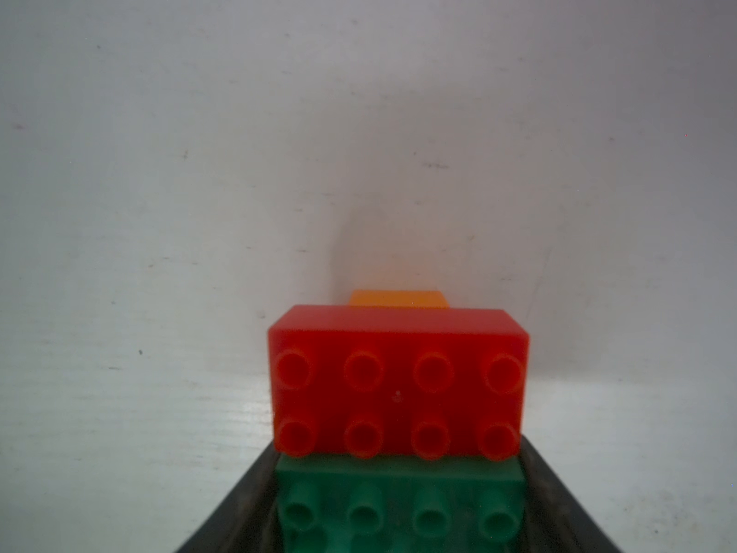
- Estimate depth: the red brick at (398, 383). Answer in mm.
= 66
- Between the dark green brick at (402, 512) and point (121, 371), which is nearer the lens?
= dark green brick at (402, 512)
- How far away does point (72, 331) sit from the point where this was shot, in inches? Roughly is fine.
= 5
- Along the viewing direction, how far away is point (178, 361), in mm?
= 118
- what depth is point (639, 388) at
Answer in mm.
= 112
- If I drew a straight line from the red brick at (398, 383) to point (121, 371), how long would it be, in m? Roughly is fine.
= 0.11
